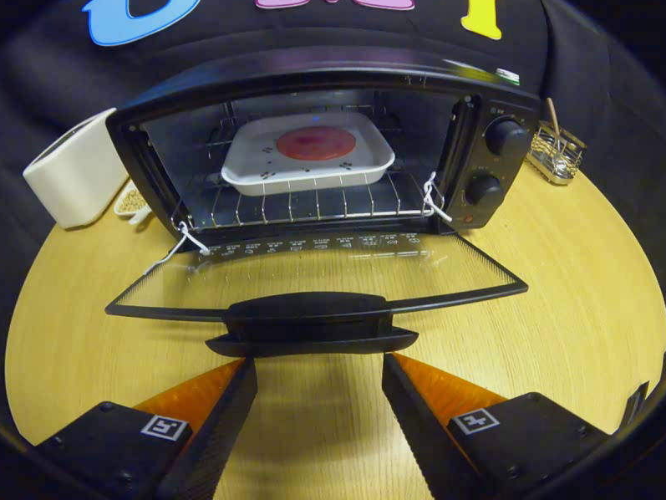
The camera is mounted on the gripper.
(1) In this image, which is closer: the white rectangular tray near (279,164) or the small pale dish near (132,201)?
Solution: The white rectangular tray.
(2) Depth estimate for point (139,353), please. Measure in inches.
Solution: 7.9 inches.
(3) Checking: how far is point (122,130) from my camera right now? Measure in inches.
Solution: 5.4 inches.
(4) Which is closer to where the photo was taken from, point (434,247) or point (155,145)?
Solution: Point (155,145).
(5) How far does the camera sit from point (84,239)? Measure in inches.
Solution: 12.3 inches.
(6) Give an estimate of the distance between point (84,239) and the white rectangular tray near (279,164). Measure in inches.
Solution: 15.0 inches.
